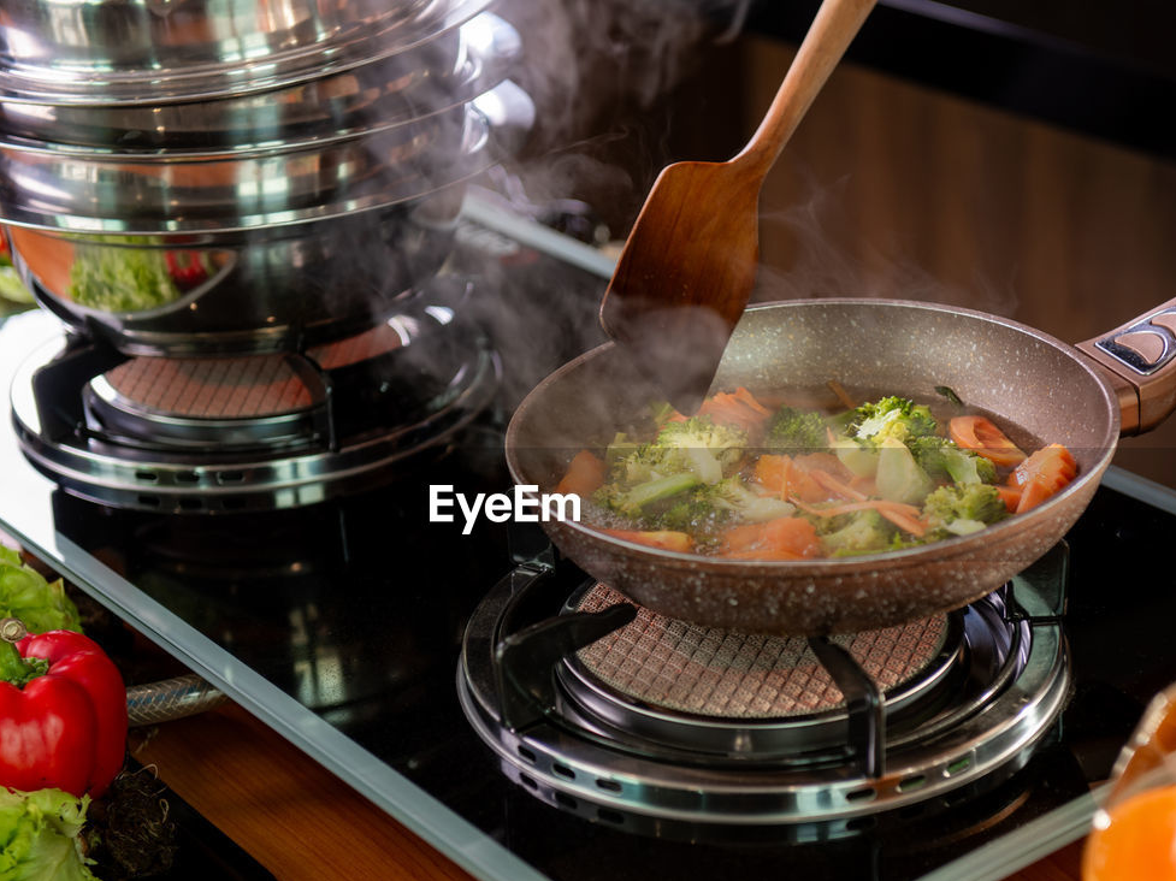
Which is larger when measured along its greatest length, the carrot slice near (876,503) or the gas stove burner near (755,710)? Answer: The gas stove burner
Taking depth into account, what's the distance between the carrot slice near (876,503) and the gas stove burner near (755,710) (inches)? Answer: About 4.0 in
